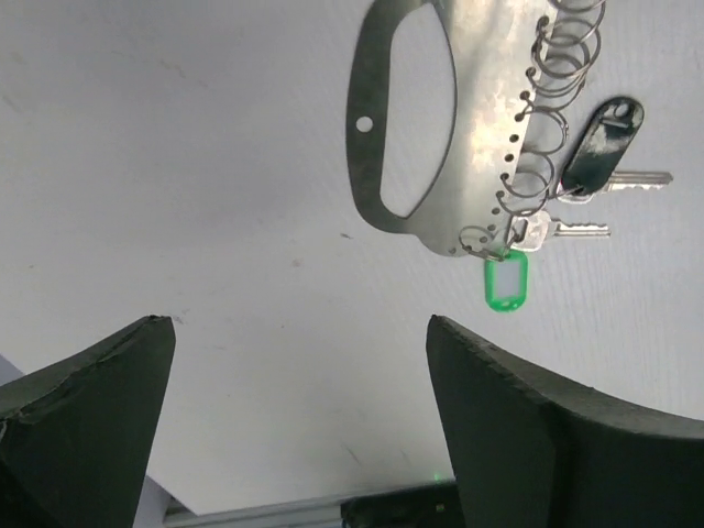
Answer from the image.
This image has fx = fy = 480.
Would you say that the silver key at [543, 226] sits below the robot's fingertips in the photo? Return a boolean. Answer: False.
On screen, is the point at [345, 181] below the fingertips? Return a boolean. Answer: False.
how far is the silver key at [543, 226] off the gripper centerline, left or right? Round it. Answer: 13 cm right.
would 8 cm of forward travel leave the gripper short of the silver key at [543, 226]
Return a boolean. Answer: True
